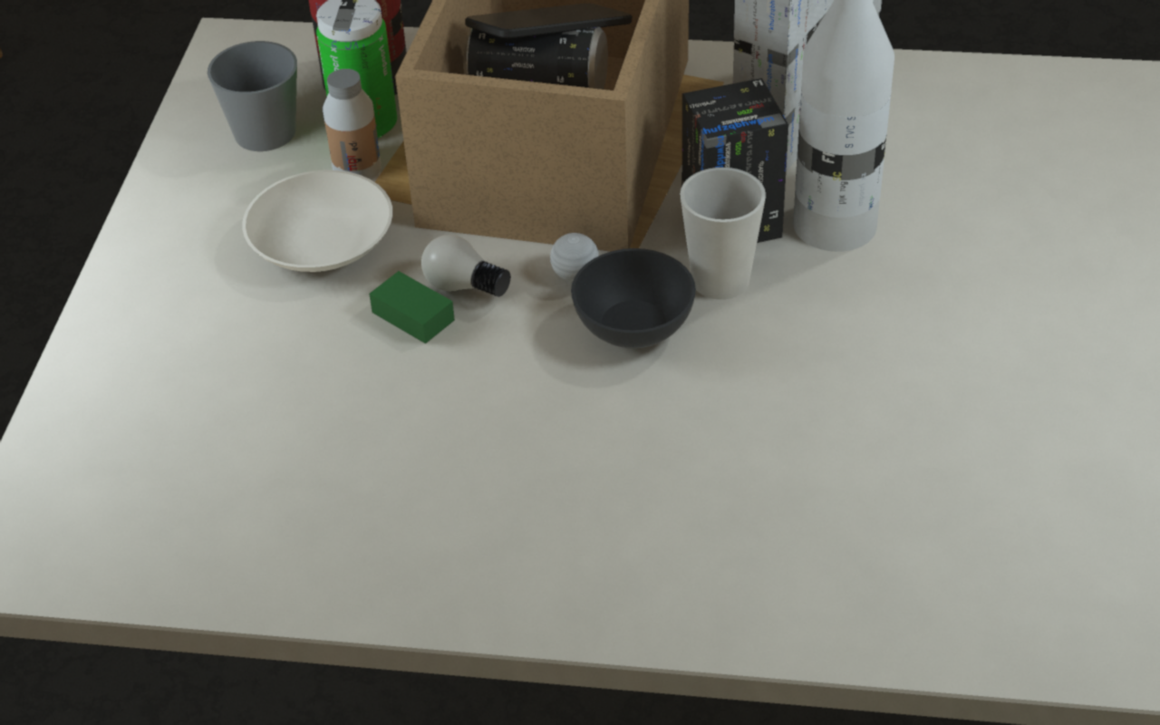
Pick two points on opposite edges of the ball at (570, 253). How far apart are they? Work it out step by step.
Physical span ≈ 4.1 cm
Opposite edges: (554, 270), (587, 237)
Span in the image = √((587 - 554)² + (270 - 237)²) = 47 px
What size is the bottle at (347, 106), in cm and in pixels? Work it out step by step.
Physical span ≈ 10.2 cm
Opposite edges: (341, 69), (358, 174)
Span in the image = √((358 - 341)² + (174 - 69)²) = 106 px
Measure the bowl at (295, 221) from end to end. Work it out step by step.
Physical span ≈ 13.3 cm
Opposite edges: (243, 221), (390, 221)
Span in the image = 390 - 243 = 147 px
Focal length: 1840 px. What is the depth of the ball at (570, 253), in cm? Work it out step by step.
Depth = focal length × physical span / span in the image = 1840 × 4.1 / 47 = 160.5 cm
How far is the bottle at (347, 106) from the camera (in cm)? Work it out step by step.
Depth = focal length × physical span / span in the image = 1840 × 10.2 / 106 = 177.1 cm
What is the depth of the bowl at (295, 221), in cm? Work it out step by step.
Depth = focal length × physical span / span in the image = 1840 × 13.3 / 147 = 166.5 cm
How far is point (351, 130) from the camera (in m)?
1.699
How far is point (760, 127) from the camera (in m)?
1.572
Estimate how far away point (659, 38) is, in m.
1.669
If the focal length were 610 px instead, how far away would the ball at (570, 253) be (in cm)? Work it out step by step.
Depth = focal length × physical span / span in the image = 610 × 4.1 / 47 = 53.2 cm
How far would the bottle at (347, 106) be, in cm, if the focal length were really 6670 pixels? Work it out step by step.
Depth = focal length × physical span / span in the image = 6670 × 10.2 / 106 = 641.8 cm
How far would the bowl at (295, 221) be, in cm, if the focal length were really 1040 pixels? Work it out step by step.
Depth = focal length × physical span / span in the image = 1040 × 13.3 / 147 = 94.1 cm
